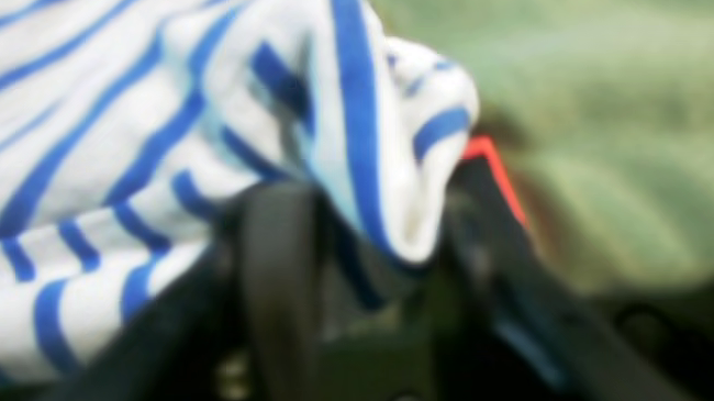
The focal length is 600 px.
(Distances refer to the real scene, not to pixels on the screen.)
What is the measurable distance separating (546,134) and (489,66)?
27 mm

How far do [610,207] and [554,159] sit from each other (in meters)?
0.020

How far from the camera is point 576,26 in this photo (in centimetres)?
18.1

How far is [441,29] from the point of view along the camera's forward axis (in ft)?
0.619

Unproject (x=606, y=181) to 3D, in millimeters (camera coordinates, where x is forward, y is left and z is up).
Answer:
(168, -70, 5)

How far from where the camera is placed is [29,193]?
0.160m

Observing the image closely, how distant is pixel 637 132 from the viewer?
0.170 metres

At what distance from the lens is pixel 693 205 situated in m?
0.165

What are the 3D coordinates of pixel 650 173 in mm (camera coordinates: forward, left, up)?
(167, -81, 7)

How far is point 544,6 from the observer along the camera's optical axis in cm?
18.6

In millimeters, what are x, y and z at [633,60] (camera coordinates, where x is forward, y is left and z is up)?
(175, -78, 39)

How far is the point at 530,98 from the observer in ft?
0.580

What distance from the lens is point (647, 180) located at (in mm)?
167

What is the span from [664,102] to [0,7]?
195mm

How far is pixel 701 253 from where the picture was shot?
0.163m
